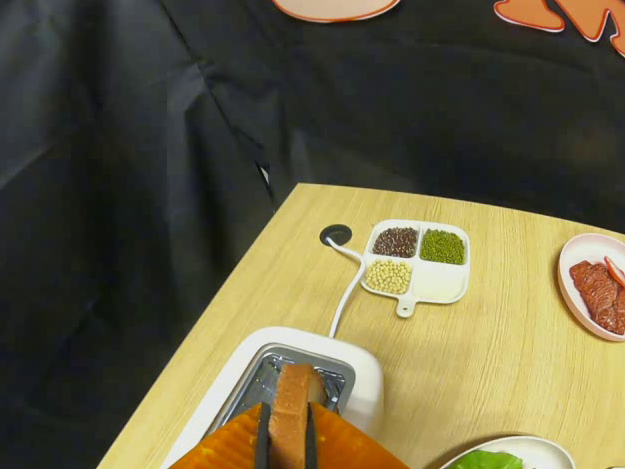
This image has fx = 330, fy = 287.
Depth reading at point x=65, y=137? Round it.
55 cm.
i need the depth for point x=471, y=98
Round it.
51 cm.
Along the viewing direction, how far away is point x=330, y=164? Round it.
87 cm.
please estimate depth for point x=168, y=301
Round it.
83 cm.
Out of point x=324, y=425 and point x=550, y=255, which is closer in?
Point x=324, y=425.
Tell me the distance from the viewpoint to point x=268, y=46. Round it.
66 cm.
